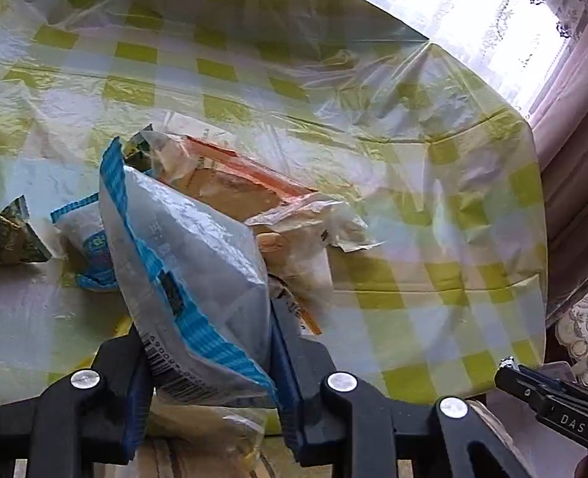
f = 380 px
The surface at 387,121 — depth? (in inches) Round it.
22 inches
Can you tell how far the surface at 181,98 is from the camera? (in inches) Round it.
15 inches
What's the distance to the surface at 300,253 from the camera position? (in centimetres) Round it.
24 centimetres
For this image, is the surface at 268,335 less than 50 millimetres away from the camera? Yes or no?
no
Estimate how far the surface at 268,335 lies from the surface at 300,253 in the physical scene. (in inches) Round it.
5 inches
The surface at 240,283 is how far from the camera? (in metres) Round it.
0.10 metres
